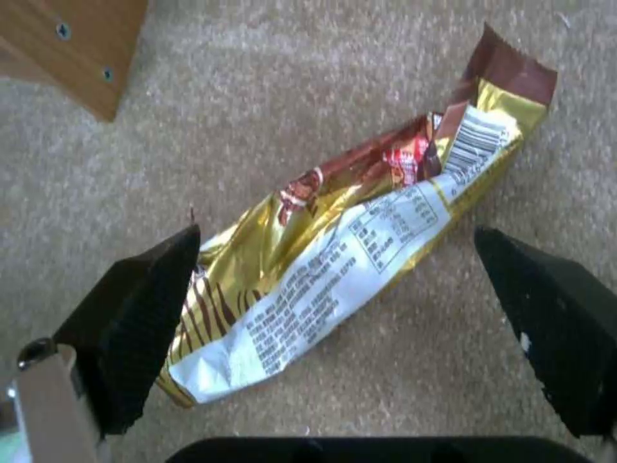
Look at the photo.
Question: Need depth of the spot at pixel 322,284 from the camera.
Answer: Around 146 mm.

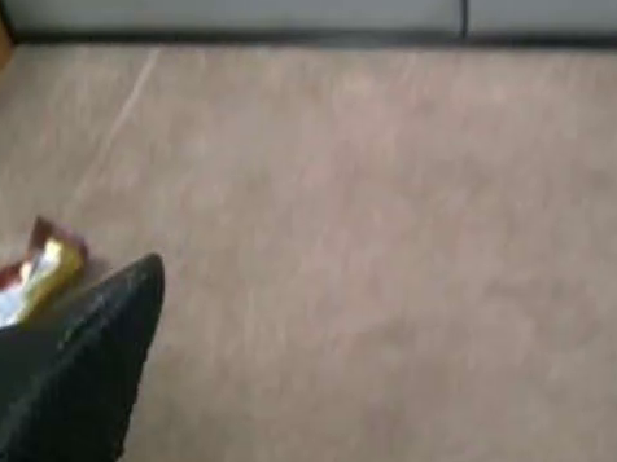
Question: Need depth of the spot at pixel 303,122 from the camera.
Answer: Around 641 mm.

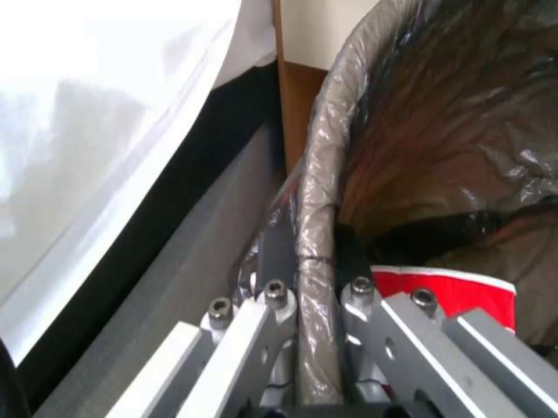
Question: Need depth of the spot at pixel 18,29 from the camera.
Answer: Around 194 mm.

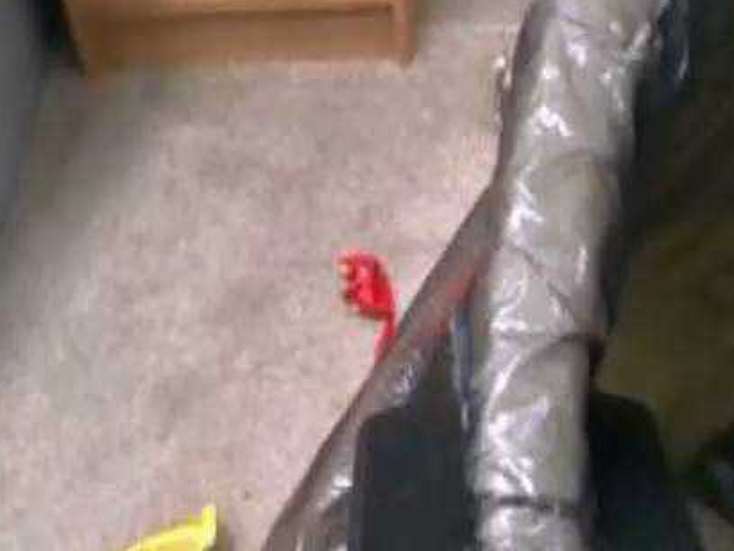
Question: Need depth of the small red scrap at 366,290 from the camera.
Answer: Around 803 mm.

